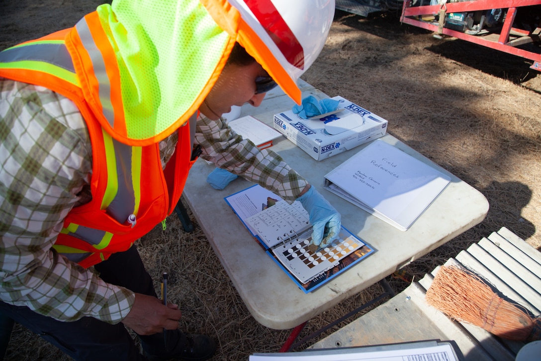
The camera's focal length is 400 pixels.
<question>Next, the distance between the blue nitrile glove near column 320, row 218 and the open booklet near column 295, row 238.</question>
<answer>8.6 cm</answer>
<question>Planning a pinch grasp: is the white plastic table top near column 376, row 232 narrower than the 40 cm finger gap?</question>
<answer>no</answer>
